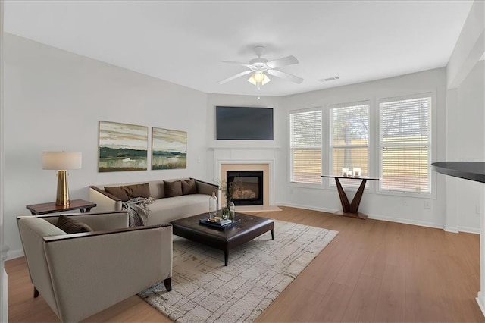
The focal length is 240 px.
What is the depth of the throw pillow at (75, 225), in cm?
202.3
